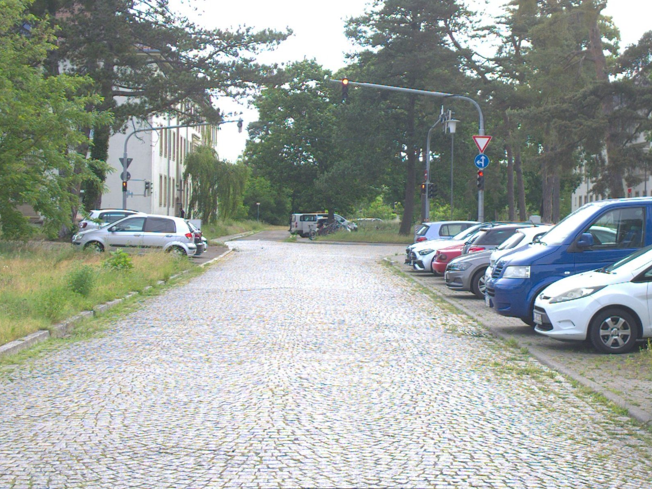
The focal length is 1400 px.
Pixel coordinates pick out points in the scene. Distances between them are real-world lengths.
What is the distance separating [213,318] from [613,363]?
6880mm

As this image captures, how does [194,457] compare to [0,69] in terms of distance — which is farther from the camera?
[0,69]

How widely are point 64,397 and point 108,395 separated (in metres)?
0.39

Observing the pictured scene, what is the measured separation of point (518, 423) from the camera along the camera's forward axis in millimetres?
10781

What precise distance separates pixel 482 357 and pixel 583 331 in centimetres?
153

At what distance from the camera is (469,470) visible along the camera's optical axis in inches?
337

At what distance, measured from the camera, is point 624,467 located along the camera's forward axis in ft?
29.5

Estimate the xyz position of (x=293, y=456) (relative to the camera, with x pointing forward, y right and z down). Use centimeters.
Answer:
(891, -21, 134)

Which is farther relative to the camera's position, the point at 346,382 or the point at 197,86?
the point at 197,86

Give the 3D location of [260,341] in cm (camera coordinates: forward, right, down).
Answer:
(1701, -80, 117)

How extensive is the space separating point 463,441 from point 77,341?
9.05 meters

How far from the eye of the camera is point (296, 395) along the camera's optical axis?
39.1 feet

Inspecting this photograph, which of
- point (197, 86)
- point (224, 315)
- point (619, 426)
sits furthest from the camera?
point (197, 86)

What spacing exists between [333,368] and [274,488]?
247 inches

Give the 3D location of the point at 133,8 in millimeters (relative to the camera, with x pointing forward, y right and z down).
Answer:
(58164, -8010, -9772)

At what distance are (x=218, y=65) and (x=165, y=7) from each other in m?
3.83

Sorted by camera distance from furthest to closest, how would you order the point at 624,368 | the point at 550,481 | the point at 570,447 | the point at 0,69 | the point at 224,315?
the point at 0,69
the point at 224,315
the point at 624,368
the point at 570,447
the point at 550,481

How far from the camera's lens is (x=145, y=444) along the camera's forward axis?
929 cm

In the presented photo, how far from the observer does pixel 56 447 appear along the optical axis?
934 cm

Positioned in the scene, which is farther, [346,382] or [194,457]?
[346,382]

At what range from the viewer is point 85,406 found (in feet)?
37.0

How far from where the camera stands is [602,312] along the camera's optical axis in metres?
17.0

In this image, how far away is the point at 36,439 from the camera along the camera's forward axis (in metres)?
9.60
